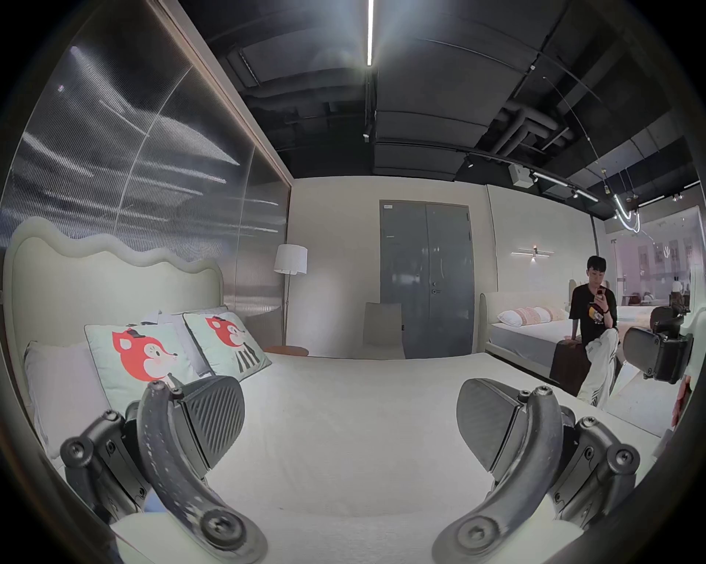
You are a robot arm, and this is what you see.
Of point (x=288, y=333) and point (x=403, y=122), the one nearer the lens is point (x=403, y=122).
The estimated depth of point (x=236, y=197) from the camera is 1.66 meters.
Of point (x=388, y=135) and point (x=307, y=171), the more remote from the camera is point (x=307, y=171).
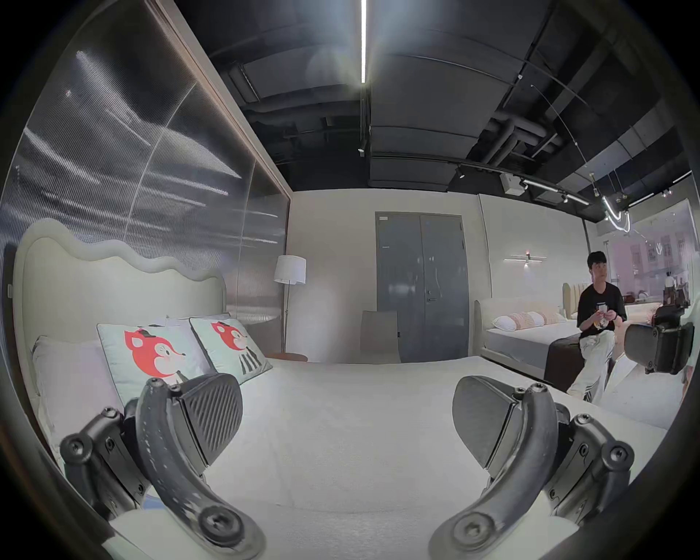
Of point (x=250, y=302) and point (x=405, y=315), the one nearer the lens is point (x=250, y=302).
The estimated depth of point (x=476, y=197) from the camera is 3.03 meters.
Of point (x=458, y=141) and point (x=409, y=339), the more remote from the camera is point (x=409, y=339).
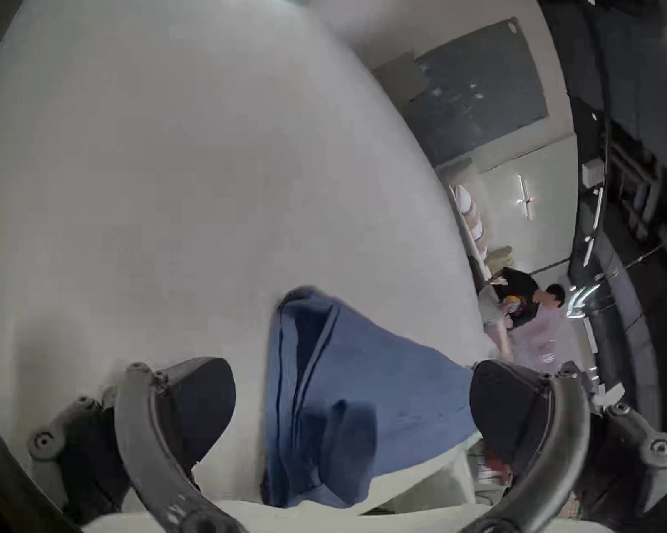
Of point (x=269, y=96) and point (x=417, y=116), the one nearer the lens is point (x=269, y=96).
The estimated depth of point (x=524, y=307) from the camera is 1.56 meters.
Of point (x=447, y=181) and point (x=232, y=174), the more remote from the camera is point (x=447, y=181).
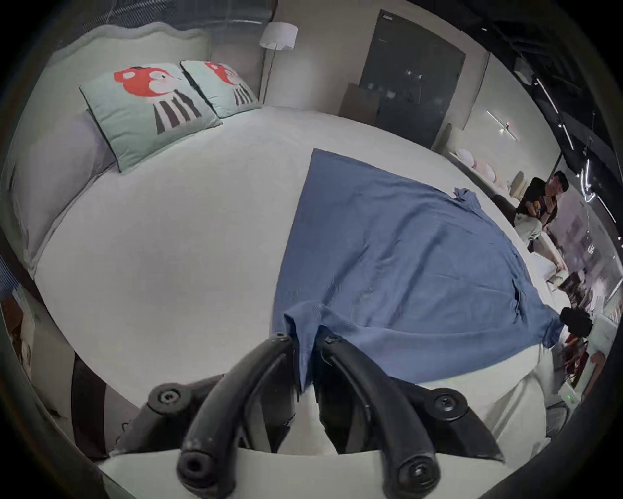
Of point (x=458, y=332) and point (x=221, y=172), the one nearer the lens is point (x=458, y=332).
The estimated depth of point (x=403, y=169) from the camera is 0.48 meters.
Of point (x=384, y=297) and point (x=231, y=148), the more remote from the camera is point (x=231, y=148).
